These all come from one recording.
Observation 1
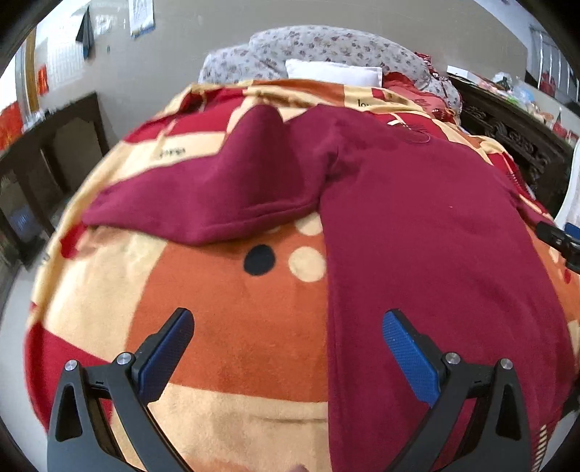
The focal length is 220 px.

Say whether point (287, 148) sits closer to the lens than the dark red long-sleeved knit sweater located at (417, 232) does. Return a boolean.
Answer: false
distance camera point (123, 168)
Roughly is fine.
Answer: 29 centimetres
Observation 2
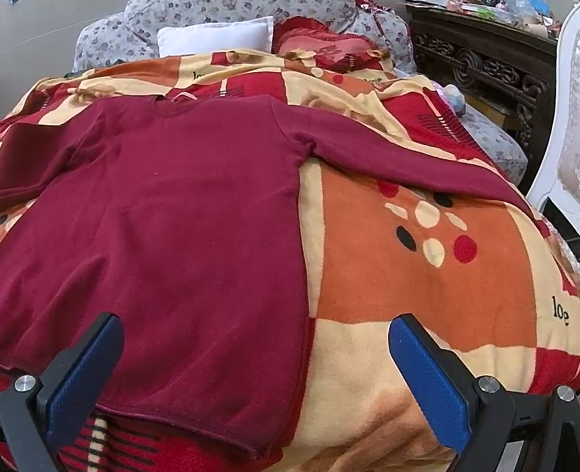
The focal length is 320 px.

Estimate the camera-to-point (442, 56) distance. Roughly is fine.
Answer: 108 centimetres
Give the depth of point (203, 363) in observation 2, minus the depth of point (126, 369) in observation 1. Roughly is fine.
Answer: 14 centimetres
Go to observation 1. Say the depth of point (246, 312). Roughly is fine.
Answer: 15 centimetres
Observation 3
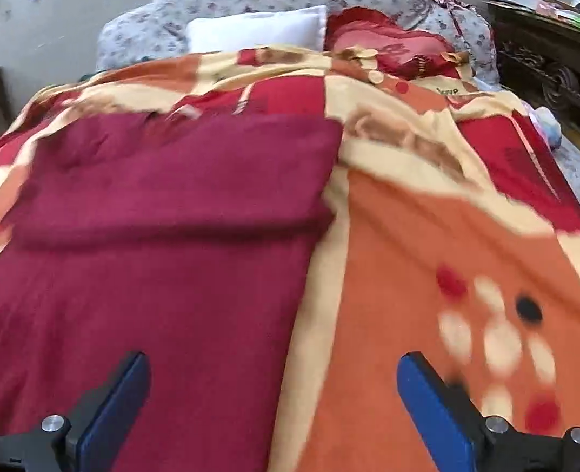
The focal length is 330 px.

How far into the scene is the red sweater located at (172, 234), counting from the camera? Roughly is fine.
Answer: 27 centimetres
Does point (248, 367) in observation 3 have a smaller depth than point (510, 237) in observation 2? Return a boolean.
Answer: true
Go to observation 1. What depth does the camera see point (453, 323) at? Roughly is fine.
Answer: 14 centimetres
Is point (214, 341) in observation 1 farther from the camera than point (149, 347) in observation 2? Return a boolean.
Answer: false
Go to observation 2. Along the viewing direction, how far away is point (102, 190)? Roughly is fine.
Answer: 35 centimetres
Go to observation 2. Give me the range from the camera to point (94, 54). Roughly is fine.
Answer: 90 centimetres
